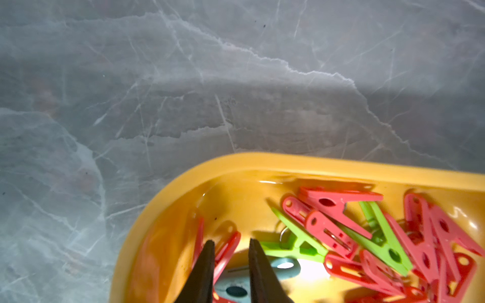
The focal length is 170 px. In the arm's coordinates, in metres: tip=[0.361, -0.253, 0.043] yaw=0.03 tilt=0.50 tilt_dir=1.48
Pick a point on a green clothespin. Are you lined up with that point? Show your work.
Green clothespin: pixel (296, 246)
Where the gripper would land: (233, 233)
Gap right in the image ≈ 0.040 m
Gap up in the image ≈ -0.005 m
Image right, in the arm's axes = (cos(yaw), sin(yaw)) = (cos(0.03), sin(0.03)) = (1.000, 0.030)
Image up, in the arm's axes = (-sin(yaw), cos(yaw)) = (-0.030, 1.000)
Move = gap right × image right + gap up × image up = 0.040 × (1.000, 0.030) + (-0.005) × (-0.030, 1.000) = (0.040, -0.004) m
Goal = tip + move = (0.361, -0.253) + (0.040, -0.004) = (0.401, -0.257) m
Length of the move = √(0.040² + (-0.004)²) = 0.040 m
Lined up (within 0.02 m)? 0.040 ≥ 0.02, so no
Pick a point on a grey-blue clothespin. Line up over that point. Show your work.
Grey-blue clothespin: pixel (236, 289)
Where the gripper would land: (233, 233)
Gap right in the image ≈ 0.002 m
Gap up in the image ≈ -0.035 m
Image right, in the arm's axes = (cos(yaw), sin(yaw)) = (cos(0.03), sin(0.03)) = (1.000, 0.030)
Image up, in the arm's axes = (-sin(yaw), cos(yaw)) = (-0.030, 1.000)
Move = gap right × image right + gap up × image up = 0.002 × (1.000, 0.030) + (-0.035) × (-0.030, 1.000) = (0.003, -0.035) m
Goal = tip + move = (0.361, -0.253) + (0.003, -0.035) = (0.364, -0.288) m
Length of the move = √(0.003² + (-0.035)²) = 0.035 m
Lined up to begin with (within 0.02 m)? 0.035 ≥ 0.02, so no
